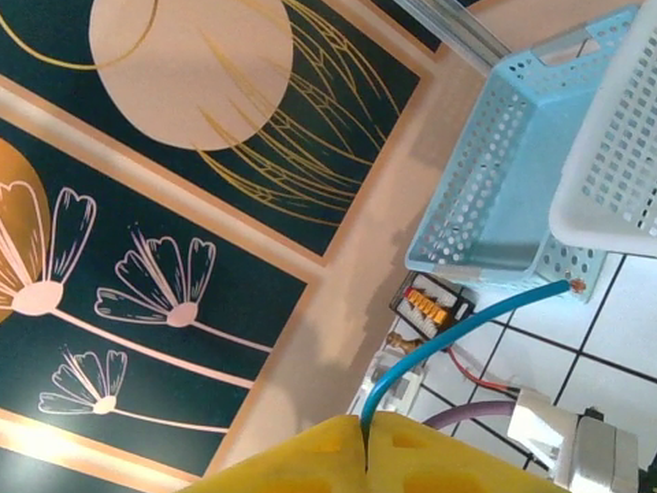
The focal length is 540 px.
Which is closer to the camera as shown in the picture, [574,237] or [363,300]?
[574,237]

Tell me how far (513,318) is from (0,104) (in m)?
0.618

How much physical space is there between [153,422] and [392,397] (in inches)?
12.89

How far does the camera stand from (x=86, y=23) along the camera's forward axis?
65.0cm

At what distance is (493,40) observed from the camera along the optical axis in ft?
2.630

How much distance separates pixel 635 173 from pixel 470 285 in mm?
231

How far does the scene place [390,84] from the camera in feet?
2.598

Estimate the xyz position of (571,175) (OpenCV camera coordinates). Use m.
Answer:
(0.195, -0.057, 0.425)

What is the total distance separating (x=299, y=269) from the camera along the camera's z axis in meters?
0.774

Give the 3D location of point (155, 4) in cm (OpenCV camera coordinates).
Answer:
(-21.4, -29.8, 67.3)

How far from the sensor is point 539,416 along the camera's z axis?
0.242m

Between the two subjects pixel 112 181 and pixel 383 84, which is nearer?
pixel 112 181

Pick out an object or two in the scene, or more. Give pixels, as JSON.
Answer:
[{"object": "blue wire", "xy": [463, 322]}]

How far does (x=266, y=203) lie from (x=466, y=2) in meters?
0.407

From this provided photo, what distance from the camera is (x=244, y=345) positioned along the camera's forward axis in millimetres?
759

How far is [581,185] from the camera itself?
0.421 meters

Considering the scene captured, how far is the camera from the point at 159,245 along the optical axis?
70.6cm

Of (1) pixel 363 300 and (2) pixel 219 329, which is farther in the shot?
(1) pixel 363 300
